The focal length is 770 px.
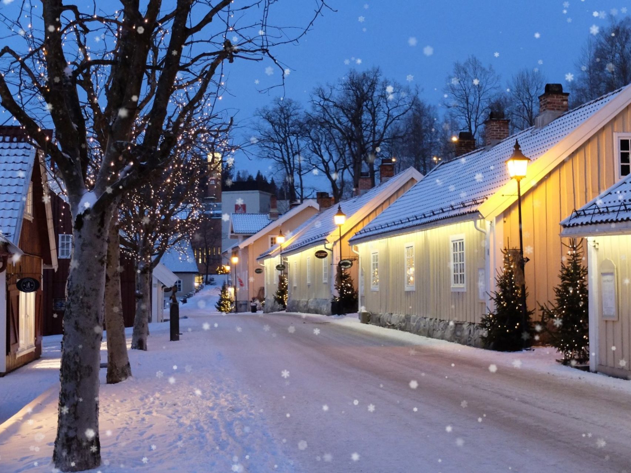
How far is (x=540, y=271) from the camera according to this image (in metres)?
17.6

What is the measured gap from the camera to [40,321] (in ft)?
73.9

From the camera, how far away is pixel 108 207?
6958mm

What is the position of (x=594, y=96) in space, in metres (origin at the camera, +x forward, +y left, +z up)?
(41.21, -14.95, 7.51)

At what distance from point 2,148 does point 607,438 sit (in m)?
15.4

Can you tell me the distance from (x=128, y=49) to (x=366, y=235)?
2038 centimetres

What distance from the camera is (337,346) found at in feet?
59.8

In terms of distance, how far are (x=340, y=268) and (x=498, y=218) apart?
1478 cm

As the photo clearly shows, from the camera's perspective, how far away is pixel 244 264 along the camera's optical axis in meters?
59.4

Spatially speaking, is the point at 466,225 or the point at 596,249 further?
the point at 466,225

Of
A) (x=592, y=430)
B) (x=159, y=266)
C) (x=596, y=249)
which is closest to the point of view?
(x=592, y=430)

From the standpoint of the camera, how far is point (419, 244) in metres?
22.7

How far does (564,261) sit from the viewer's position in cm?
1753

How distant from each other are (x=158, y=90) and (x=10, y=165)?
11.9 metres

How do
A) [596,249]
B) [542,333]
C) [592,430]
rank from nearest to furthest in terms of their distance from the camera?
[592,430] < [596,249] < [542,333]

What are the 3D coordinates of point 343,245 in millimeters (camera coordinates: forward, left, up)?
(33358, -1223, -378)

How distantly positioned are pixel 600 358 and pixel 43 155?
38.3ft

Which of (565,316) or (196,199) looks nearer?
(565,316)

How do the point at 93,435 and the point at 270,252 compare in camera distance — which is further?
the point at 270,252

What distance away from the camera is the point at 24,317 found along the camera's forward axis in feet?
67.8

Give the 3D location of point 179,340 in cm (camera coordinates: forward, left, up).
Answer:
(2221, 395, -304)

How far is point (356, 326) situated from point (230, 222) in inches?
1581

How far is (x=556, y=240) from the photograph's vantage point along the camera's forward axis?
17.8m
